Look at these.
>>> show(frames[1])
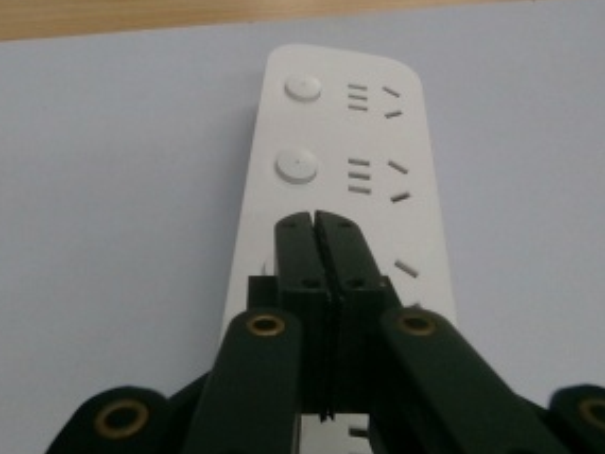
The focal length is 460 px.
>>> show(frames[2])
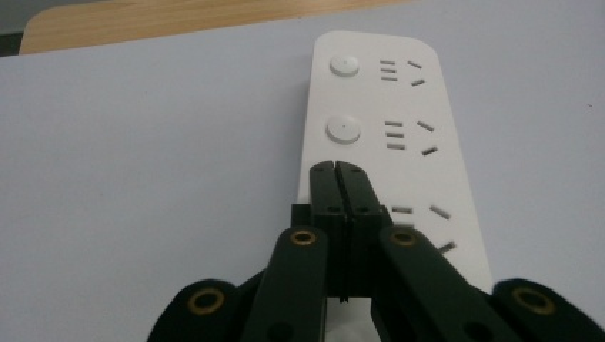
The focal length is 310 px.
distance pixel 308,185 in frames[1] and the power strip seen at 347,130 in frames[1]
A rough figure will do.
3 cm
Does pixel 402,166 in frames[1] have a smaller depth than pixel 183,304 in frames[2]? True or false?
false
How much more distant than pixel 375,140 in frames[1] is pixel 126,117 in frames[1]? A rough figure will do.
3 cm
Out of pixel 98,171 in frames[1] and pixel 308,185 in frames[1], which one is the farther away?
pixel 98,171 in frames[1]
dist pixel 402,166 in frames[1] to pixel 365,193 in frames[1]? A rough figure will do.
2 cm
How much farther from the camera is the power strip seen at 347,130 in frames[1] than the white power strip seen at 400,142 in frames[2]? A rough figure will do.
4 cm
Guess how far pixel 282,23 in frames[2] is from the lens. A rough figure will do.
23 cm
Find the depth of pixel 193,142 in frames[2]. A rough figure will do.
17 cm
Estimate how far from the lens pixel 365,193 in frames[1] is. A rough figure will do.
16 cm
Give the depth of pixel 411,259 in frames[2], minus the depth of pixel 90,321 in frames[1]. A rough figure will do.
-8 cm
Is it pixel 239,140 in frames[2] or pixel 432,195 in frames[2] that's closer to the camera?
pixel 432,195 in frames[2]
